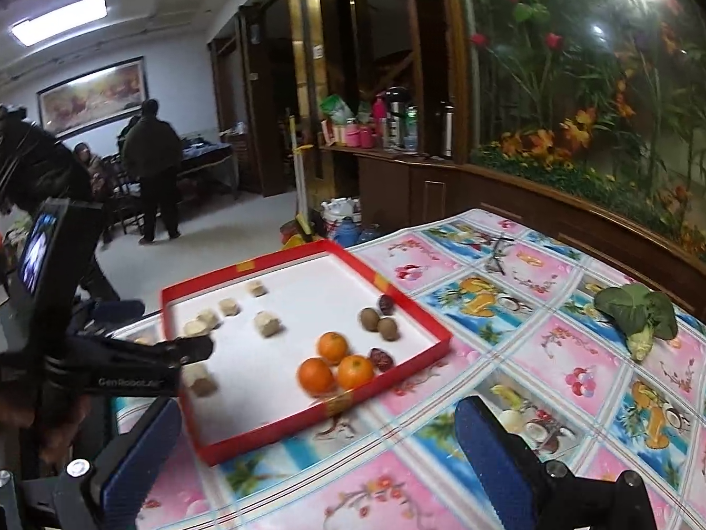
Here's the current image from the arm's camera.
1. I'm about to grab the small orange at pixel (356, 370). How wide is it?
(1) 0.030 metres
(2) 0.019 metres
1
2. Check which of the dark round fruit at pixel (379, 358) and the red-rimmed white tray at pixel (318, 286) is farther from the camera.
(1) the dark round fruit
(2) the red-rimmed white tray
2
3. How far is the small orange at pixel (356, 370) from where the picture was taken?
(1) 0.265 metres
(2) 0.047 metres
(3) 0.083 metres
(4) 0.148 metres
1
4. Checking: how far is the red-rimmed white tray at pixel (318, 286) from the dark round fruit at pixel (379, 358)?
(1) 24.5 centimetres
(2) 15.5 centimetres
2
